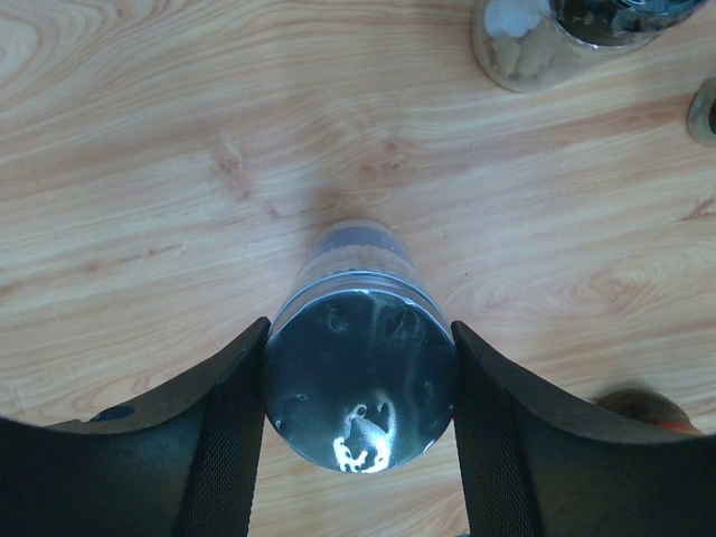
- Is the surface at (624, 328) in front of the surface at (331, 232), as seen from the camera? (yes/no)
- No
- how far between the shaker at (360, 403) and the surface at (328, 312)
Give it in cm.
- 2.7 centimeters
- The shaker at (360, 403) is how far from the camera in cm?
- 11.9 centimeters
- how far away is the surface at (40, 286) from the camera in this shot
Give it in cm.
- 26.1 centimeters
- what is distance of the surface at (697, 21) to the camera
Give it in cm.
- 23.9 centimeters
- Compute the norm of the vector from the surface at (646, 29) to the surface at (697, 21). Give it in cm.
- 14.2 centimeters
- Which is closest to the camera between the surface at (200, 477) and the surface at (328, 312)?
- The surface at (200, 477)
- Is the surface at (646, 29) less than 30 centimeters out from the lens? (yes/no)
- Yes
